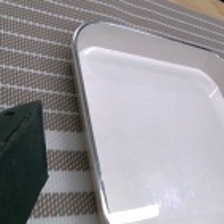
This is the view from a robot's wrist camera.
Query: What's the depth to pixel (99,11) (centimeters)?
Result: 26.2 cm.
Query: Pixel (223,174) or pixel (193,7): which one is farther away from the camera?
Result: Pixel (193,7).
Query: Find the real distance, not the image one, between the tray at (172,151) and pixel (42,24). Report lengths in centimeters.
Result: 11.8 cm.
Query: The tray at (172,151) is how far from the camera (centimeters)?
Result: 22.5 cm.
